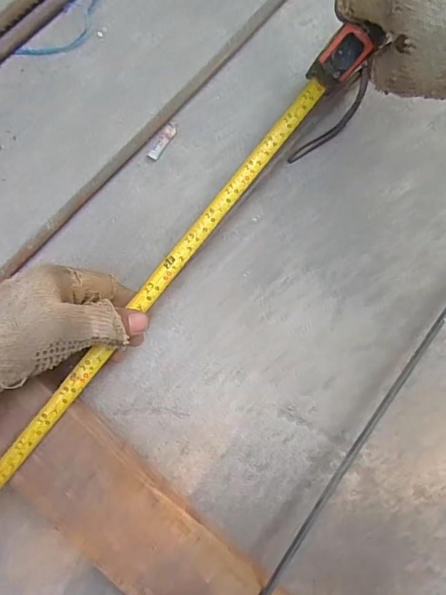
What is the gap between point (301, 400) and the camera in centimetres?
40.4

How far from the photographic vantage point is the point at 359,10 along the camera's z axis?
295 mm

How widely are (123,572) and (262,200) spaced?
0.32 m

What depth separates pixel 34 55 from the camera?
1.355 feet

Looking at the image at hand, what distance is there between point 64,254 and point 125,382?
0.415 feet

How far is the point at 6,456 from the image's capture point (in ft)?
1.10

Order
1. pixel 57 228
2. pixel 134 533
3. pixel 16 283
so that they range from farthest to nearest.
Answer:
pixel 57 228 → pixel 134 533 → pixel 16 283

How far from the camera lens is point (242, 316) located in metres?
0.41

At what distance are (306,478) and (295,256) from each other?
0.20 meters

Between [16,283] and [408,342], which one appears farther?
[408,342]

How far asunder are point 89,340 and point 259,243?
17.4cm

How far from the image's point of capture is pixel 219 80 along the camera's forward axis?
0.41 metres

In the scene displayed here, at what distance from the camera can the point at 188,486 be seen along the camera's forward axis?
402 mm

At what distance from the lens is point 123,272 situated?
0.41 metres

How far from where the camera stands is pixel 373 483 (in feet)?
1.32

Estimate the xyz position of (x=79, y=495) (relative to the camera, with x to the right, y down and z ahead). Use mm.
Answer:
(-110, 152, 349)

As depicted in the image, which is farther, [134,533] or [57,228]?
[57,228]

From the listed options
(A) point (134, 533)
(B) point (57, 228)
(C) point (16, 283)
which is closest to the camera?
(C) point (16, 283)

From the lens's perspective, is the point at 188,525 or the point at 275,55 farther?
the point at 275,55

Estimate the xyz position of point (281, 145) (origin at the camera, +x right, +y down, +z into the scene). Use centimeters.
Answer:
(4.7, -12.3, 36.7)

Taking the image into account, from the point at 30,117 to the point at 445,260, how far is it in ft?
1.30

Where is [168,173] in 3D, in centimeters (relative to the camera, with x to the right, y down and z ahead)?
(-4.9, -11.2, 40.9)

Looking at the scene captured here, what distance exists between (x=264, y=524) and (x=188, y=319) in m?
0.19
